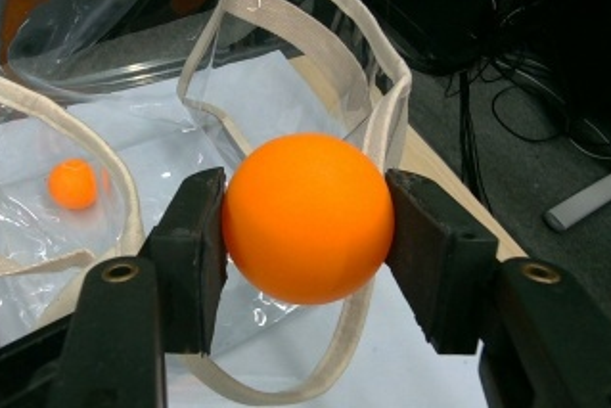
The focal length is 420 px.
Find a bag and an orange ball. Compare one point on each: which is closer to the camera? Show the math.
Bag: pixel (22, 89), depth ≈ 16.9 cm
Orange ball: pixel (69, 182), depth ≈ 31.7 cm
Comparison: 16.9 < 31.7
Answer: bag
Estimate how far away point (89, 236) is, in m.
0.329
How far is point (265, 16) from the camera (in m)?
0.305
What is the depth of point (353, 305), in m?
0.159
